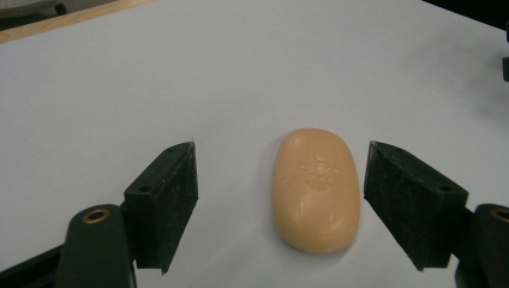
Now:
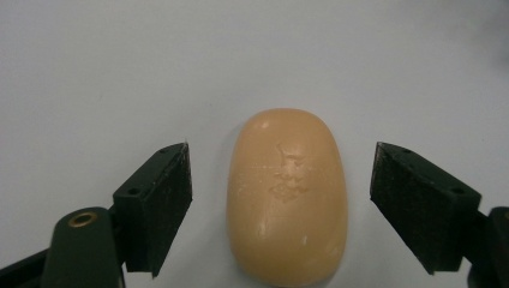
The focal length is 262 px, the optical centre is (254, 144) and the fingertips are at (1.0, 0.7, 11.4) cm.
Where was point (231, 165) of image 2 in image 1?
[275, 164]
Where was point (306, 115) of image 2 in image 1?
[332, 134]
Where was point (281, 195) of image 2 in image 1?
[315, 186]
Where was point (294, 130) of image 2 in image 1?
[324, 143]
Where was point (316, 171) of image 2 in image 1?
[339, 173]
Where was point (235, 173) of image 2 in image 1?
[280, 169]
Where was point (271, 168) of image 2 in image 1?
[308, 168]
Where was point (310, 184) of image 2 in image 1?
[335, 181]
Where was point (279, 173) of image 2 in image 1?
[313, 172]
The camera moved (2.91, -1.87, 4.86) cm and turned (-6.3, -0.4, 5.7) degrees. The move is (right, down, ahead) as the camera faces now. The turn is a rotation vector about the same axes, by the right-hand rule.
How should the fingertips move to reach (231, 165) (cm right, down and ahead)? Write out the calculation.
Match in image 1: (275, 164)
Lens distortion: small
With the camera's turn undone = (275, 164) rotated by (6.3, 0.4, -5.7) degrees = (277, 133)
Shift in x = 277 - 231 = 46 px
Pixels from centre = 277 - 254 = 23 px
Depth = (focal length · move right - pixels from centre · move ahead) / shift = (262 · 2.91 - 23 · 4.86) / 46 = (762.42 - 111.78) / 46 = 650.64 / 46 = 14.1 cm
Right of the camera = (x - centre x) · depth / focal length = (231 - 254) · 14.1 / 262 = -1.2 cm
Down from the camera = (y - centre y) · depth / focal length = (165 - 144) · 14.1 / 262 = 1.1 cm
Offset = (right, down, depth) - fingertips = (-1.2, 1.1, 14.1) - (1.0, 0.7, 11.4) = (-2.2, 0.4, 2.7) cm
Is that point where the fingertips would close? no
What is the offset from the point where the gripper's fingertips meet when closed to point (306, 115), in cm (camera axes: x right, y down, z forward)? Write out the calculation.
Match in image 1: (332, 134)
Lens distortion: small
With the camera's turn undone = (332, 134) rotated by (6.3, 0.4, -5.7) degrees = (332, 97)
Shift in x = 332 - 306 = 26 px
Pixels from centre = 332 - 254 = 78 px
Depth = (focal length · move right - pixels from centre · move ahead) / shift = (262 · 2.91 - 78 · 4.86) / 26 = (762.42 - 379.08) / 26 = 383.34 / 26 = 14.7 cm
Right of the camera = (x - centre x) · depth / focal length = (306 - 254) · 14.7 / 262 = 2.9 cm
Down from the camera = (y - centre y) · depth / focal length = (115 - 144) · 14.7 / 262 = -1.6 cm
Offset = (right, down, depth) - fingertips = (2.9, -1.6, 14.7) - (1.0, 0.7, 11.4) = (1.9, -2.3, 3.3) cm
Is that point where the fingertips would close? no
